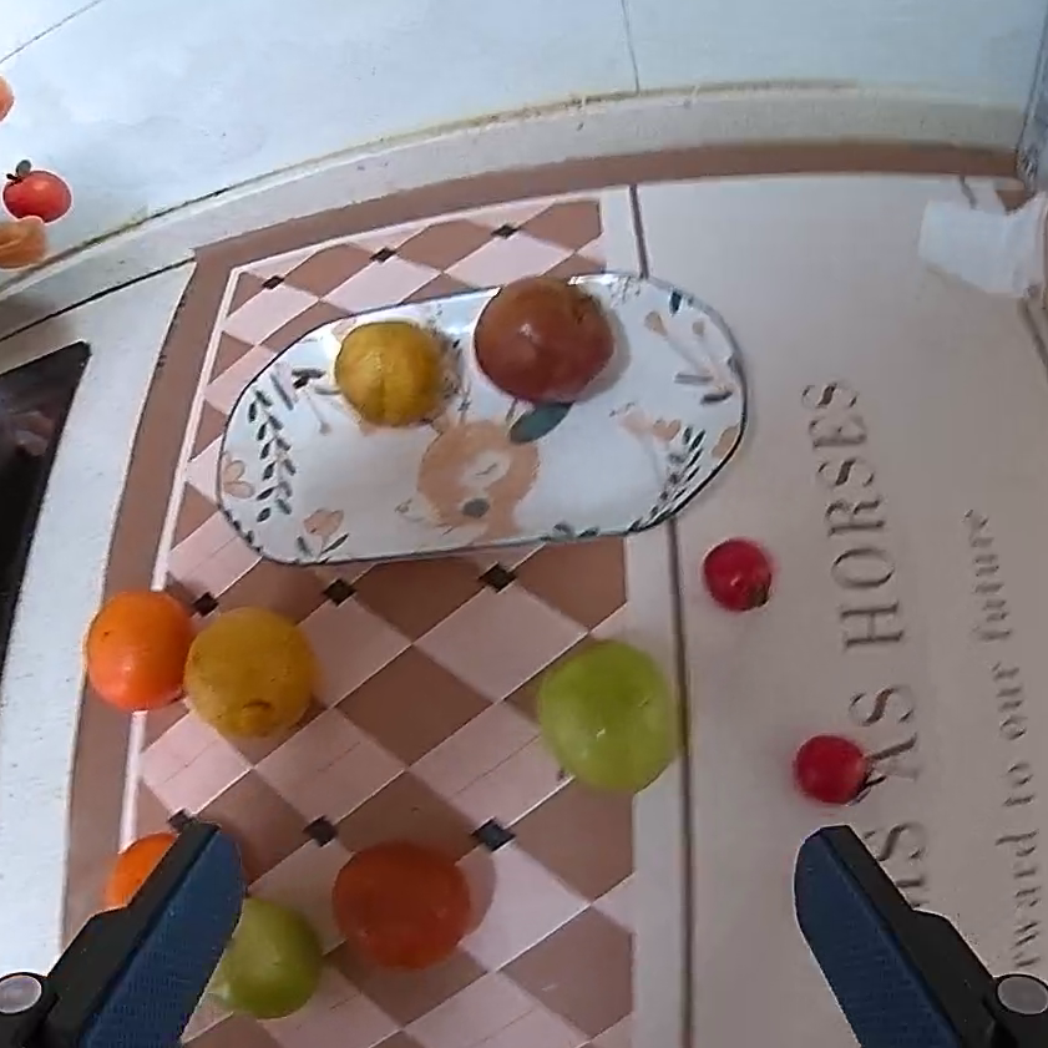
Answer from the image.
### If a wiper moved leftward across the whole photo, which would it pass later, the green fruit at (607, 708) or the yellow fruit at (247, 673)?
the yellow fruit

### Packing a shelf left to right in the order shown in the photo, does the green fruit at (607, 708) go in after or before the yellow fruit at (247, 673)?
after

